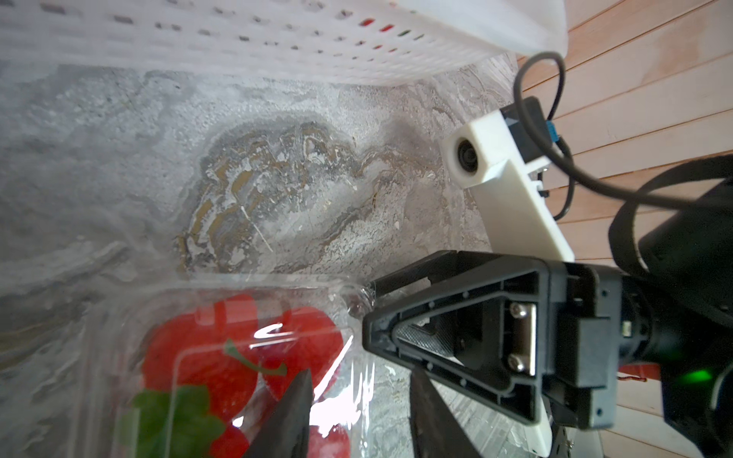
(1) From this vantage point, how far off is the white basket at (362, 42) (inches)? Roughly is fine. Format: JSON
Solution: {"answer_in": 4}
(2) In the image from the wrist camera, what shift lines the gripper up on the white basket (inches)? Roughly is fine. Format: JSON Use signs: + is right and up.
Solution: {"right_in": 0, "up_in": 4}
